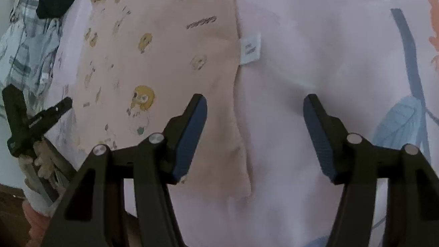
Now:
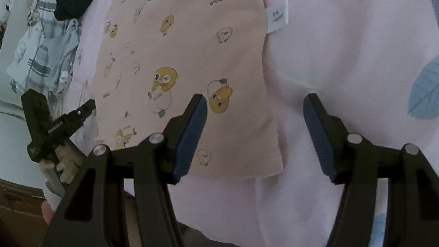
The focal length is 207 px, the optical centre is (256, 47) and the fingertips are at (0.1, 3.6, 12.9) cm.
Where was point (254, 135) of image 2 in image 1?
[225, 161]
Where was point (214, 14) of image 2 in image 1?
[190, 39]
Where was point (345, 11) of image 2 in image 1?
[315, 49]
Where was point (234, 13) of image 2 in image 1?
[209, 41]
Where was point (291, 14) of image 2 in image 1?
[263, 48]
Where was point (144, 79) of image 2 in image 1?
[123, 95]
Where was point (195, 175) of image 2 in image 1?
[176, 191]
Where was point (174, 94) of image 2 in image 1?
[151, 114]
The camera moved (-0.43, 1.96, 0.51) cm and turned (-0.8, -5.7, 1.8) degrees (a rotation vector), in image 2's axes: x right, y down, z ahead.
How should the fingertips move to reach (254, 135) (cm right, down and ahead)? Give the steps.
Match in image 1: (225, 161)
Lens distortion: too large to triangulate
Estimated depth ≈ 11.6 cm
Right of the camera ≈ -0.1 cm
Down from the camera ≈ 5.3 cm
Offset = (right, down, depth) − fingertips = (-0.1, 5.3, 11.6) − (0.1, 3.6, 12.9) = (-0.2, 1.7, -1.3) cm
Would closing now pinch that exact spot? maybe
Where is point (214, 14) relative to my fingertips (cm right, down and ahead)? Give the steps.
Match in image 1: (190, 39)
Lens distortion: small
Without the rotation = (190, 39) rotated by (0.8, 5.7, -1.8) degrees = (212, 38)
Disparity in y = 38 − 14 = 24 px
Pixels from centre = 38 − 47 = -9 px
Depth = (focal length × move down − pixels from centre × move ahead) ÷ disparity = (207 × 1.96 − (-9) × 0.51) ÷ 24 = (405.72 − (-4.59)) ÷ 24 = 410.31 ÷ 24 = 17.1 cm
Right of the camera = (x − centre x) × depth ÷ focal length = (214 − 256) × 17.1 ÷ 207 = -3.5 cm
Down from the camera = (y − centre y) × depth ÷ focal length = (14 − 47) × 17.1 ÷ 207 = -2.7 cm
Offset = (right, down, depth) − fingertips = (-3.5, -2.7, 17.1) − (0.1, 3.6, 12.9) = (-3.6, -6.3, 4.2) cm
Would closing now pinch that exact spot? no
